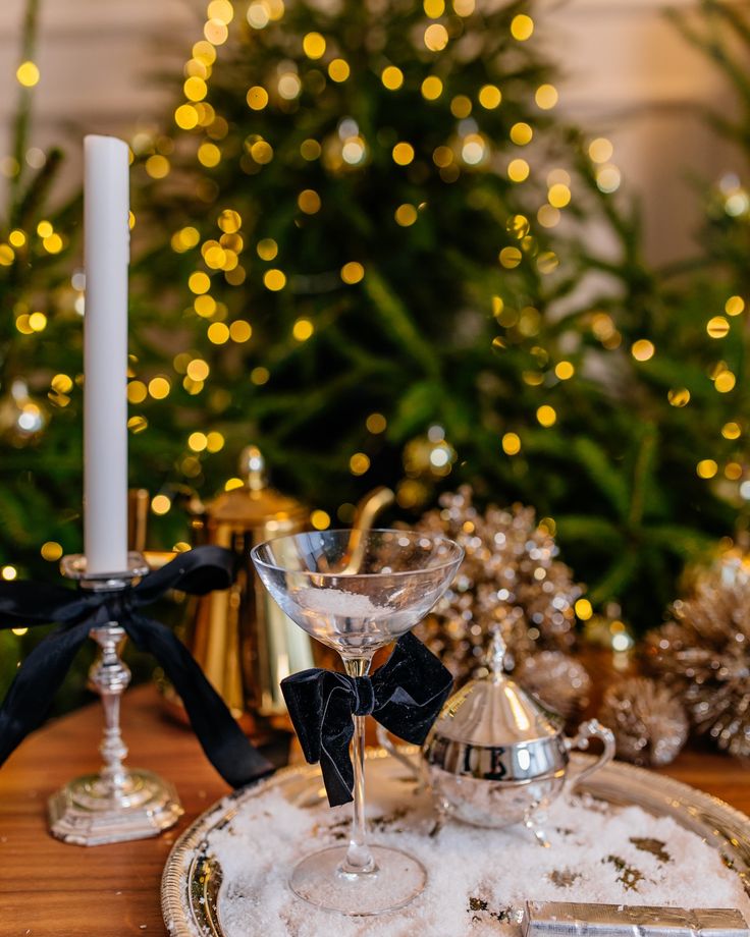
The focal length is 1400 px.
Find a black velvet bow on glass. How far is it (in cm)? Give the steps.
Location: (365, 696)
Endpoints: (300, 742), (442, 665)
Size in the image = √((442 - 300)² + (742 - 665)²) = 162 px
Actual size ≈ 7.7 cm
Depth = focal length × actual size / size in the image = 1400 × 7.7 / 162 = 66.5 cm
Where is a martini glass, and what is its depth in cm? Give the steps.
Location: (358, 625)
Endpoints: (358, 531), (358, 913)
Size in the image = 913 - 531 = 382 px
Actual size ≈ 18.0 cm
Depth = focal length × actual size / size in the image = 1400 × 18.0 / 382 = 66.0 cm
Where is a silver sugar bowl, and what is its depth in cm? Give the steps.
Location: (501, 752)
Endpoints: (424, 764), (611, 733)
Size in the image = √((611 - 424)² + (764 - 733)²) = 190 px
Actual size ≈ 9.6 cm
Depth = focal length × actual size / size in the image = 1400 × 9.6 / 190 = 70.7 cm
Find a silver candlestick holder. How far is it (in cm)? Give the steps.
Location: (113, 783)
Endpoints: (105, 573), (113, 840)
Size in the image = √((113 - 105)² + (840 - 573)²) = 267 px
Actual size ≈ 14.2 cm
Depth = focal length × actual size / size in the image = 1400 × 14.2 / 267 = 74.5 cm
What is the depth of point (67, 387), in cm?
109.4
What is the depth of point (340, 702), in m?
0.664
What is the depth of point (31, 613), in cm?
73.1
